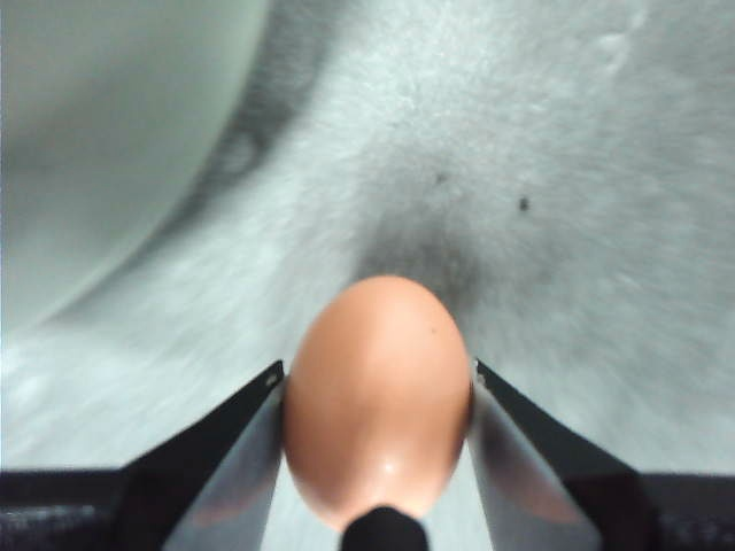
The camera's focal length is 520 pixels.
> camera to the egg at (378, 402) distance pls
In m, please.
about 0.098 meters
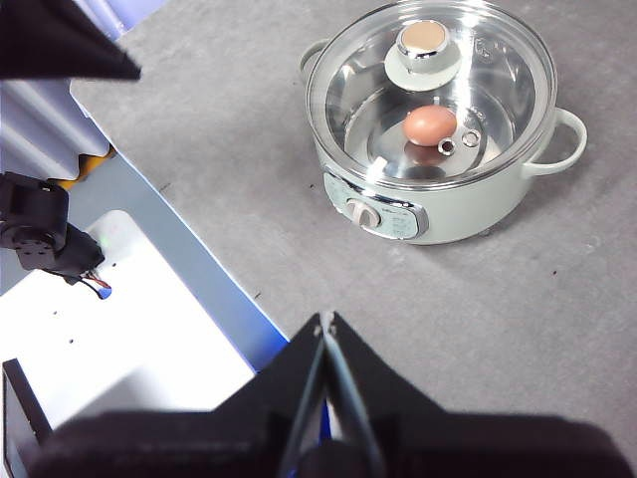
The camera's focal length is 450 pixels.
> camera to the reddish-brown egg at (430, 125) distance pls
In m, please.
about 0.477 meters
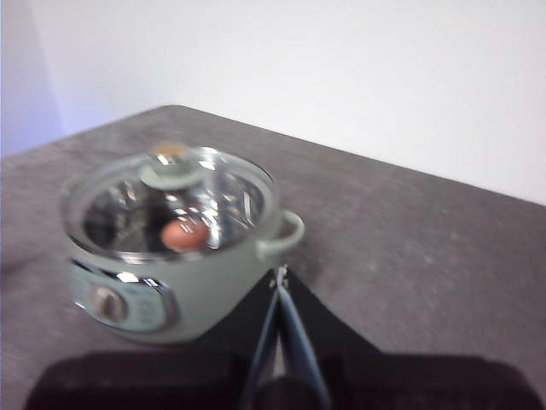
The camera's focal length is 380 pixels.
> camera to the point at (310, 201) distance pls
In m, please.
about 0.697 meters
